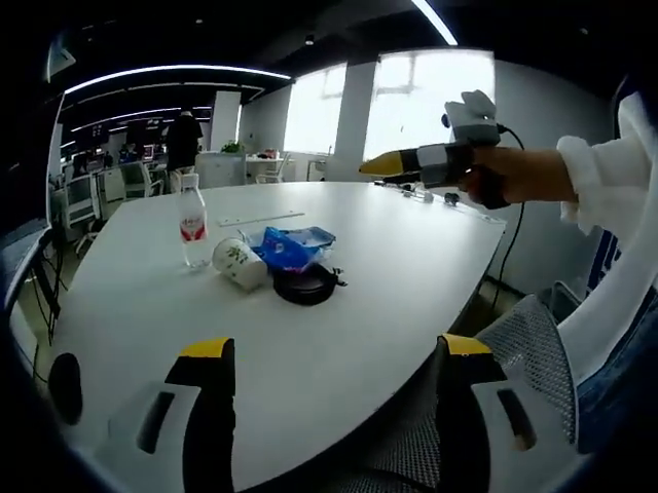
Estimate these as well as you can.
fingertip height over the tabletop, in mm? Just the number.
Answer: 126
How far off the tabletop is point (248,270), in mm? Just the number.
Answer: 40
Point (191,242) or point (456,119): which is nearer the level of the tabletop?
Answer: point (191,242)
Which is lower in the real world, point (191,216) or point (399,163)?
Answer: point (191,216)
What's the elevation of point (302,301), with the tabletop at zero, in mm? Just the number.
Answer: 0
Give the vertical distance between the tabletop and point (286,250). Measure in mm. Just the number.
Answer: 35
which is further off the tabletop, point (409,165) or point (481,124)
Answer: point (481,124)
